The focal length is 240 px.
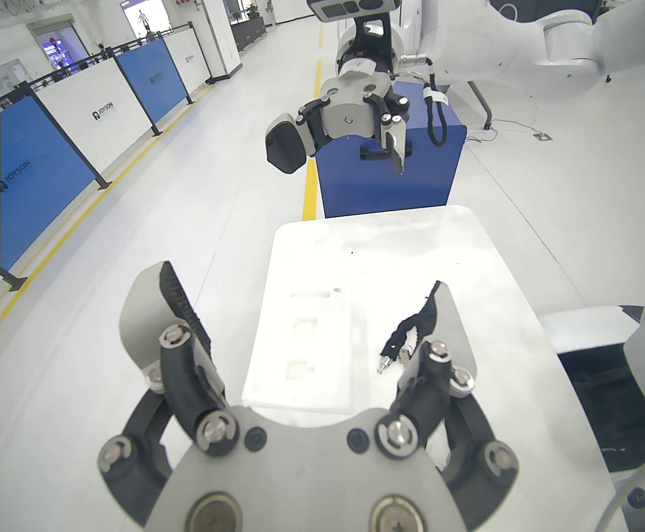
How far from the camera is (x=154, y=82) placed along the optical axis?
3.588m

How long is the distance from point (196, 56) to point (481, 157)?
568.6 cm

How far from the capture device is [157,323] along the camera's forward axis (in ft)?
0.280

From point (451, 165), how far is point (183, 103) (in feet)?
18.204

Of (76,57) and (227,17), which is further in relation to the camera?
(227,17)

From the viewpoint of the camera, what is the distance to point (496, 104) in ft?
7.799

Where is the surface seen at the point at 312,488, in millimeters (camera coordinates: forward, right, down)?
(49, 1, 46)

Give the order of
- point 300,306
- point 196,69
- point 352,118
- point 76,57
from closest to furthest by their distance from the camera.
point 352,118, point 300,306, point 76,57, point 196,69

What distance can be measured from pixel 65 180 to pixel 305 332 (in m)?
3.330

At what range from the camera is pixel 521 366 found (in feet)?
1.376

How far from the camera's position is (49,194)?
220.9cm

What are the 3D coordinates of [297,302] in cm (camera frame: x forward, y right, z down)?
(56.3, -2.7, 7.4)

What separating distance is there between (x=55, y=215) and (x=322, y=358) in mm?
3258

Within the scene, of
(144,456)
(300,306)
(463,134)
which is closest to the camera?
(144,456)

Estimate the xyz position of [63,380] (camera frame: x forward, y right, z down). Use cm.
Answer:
(124.2, -137.4, 61.5)

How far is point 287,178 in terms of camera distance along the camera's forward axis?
212.1 centimetres

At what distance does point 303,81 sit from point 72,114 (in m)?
3.225

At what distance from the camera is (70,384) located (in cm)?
122.2

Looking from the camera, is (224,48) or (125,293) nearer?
(125,293)

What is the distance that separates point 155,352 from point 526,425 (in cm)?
54.5

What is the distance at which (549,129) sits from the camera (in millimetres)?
1962

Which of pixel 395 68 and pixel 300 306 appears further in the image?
pixel 300 306

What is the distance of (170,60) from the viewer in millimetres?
3880
